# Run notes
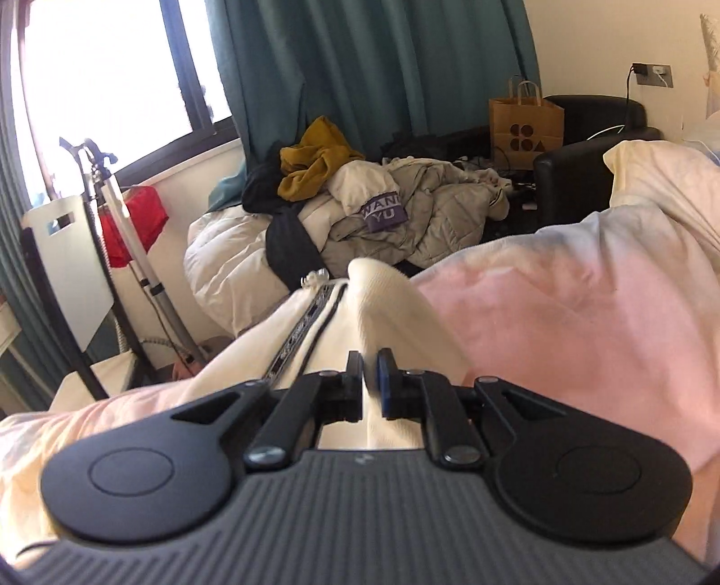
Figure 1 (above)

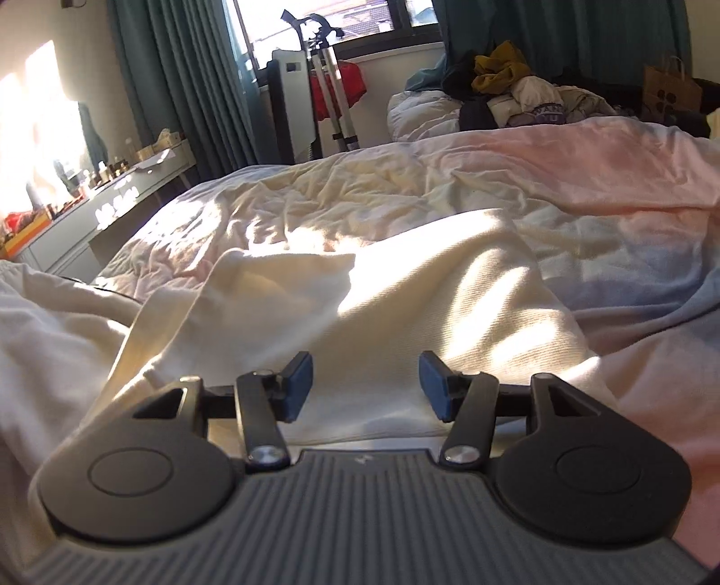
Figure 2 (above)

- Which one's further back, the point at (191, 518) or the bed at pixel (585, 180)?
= bed at pixel (585, 180)
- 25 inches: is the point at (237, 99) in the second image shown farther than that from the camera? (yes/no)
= Yes.
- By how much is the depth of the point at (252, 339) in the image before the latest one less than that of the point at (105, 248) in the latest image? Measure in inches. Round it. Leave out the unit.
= 44
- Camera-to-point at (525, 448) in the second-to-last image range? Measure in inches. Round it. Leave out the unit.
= 2
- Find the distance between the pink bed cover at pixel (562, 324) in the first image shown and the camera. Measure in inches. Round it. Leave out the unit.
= 9
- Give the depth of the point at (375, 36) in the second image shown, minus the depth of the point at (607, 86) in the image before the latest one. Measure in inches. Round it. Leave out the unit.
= 15
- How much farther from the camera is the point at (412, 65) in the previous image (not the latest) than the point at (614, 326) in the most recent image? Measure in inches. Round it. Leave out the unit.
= 37
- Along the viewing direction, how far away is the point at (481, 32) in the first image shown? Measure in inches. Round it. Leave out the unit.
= 45
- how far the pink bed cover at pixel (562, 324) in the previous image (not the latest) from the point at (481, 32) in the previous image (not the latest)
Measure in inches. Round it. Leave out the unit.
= 60
